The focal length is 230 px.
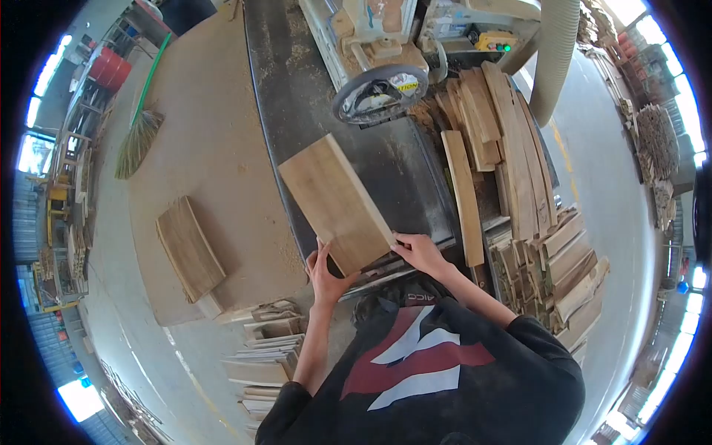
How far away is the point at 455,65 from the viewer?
0.60 metres

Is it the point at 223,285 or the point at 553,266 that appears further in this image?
the point at 553,266

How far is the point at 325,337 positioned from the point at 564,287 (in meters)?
0.97

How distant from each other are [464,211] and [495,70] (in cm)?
42.7

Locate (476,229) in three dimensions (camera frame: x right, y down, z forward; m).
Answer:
(0.282, 0.032, 0.515)

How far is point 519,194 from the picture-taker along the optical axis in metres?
0.46

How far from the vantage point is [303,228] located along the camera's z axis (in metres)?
0.58

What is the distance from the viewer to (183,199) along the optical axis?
58.8 centimetres

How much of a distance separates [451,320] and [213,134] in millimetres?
859

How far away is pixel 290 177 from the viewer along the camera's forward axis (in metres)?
0.57

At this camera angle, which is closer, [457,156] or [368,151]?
[457,156]

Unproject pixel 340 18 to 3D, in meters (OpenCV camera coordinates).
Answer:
(-0.049, -0.437, 0.359)

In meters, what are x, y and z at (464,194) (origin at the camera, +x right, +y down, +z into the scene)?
(0.250, -0.055, 0.517)

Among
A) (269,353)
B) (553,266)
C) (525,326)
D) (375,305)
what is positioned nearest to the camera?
(525,326)

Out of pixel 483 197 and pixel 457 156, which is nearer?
pixel 457 156

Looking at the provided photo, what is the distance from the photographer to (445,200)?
562 mm

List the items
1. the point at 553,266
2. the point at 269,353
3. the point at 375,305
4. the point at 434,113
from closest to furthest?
the point at 375,305, the point at 434,113, the point at 553,266, the point at 269,353

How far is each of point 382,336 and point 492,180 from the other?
1.707 feet

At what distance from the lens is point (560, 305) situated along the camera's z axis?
2.082ft

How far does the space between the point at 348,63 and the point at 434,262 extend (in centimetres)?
48.9

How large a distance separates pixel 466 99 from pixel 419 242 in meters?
0.40

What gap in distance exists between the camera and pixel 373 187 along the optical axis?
593 millimetres

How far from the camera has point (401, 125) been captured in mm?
597
